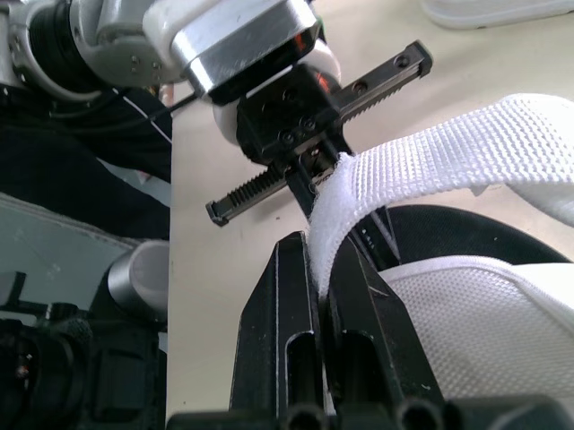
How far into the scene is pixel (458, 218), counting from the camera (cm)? Roughly 15.5 cm.
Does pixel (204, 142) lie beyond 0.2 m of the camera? Yes
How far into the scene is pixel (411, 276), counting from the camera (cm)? Roughly 11.0 cm from the viewpoint.
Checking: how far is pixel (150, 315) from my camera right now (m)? Looks like 0.363 m.
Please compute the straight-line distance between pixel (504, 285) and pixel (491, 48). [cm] That's roughly 16.6 cm.
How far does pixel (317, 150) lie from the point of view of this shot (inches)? About 5.9 in.
